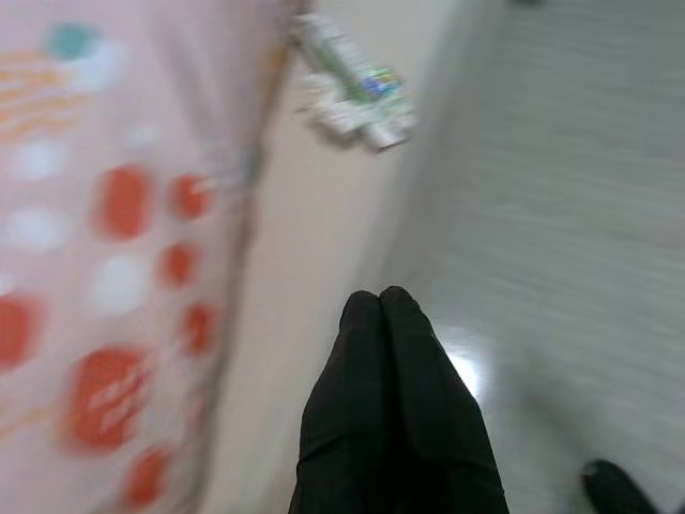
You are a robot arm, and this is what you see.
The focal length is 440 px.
Question: I'd like the distance from the camera to the point at 86,330.
a. 190 mm
b. 82 mm
c. 290 mm
d. 125 mm
Answer: a

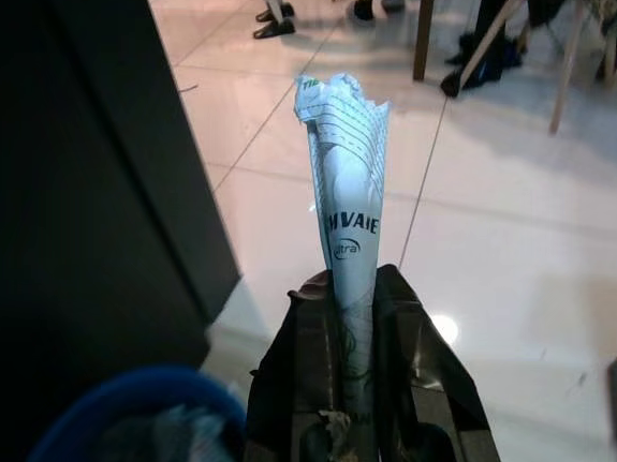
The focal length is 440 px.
Question: I'd like the distance from the camera to the point at 362,306.
a. 189 mm
b. 84 mm
c. 126 mm
Answer: b

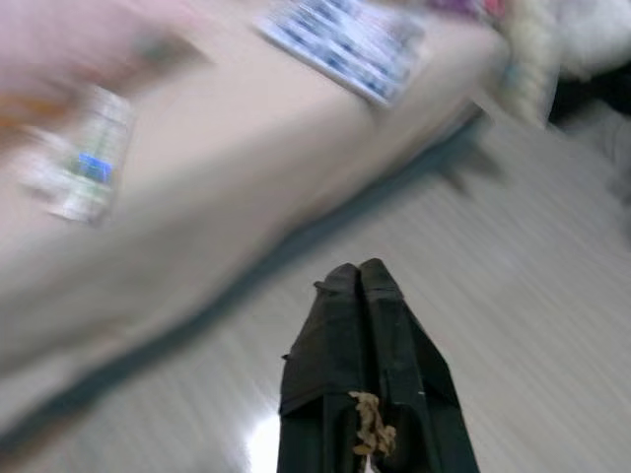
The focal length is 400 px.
Question: I'd like the distance from the camera to the point at 131,451.
a. 647 mm
b. 961 mm
Answer: a

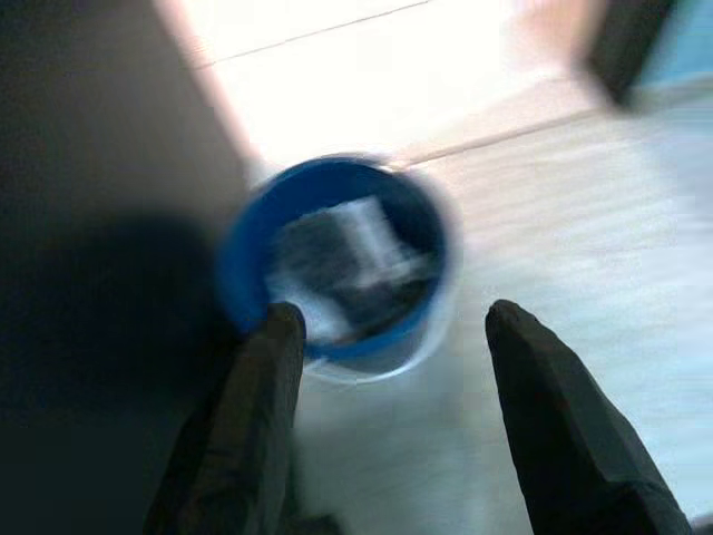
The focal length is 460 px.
Question: I'd like the distance from the camera to the point at 456,151.
a. 241 mm
b. 119 mm
c. 991 mm
d. 489 mm
Answer: c

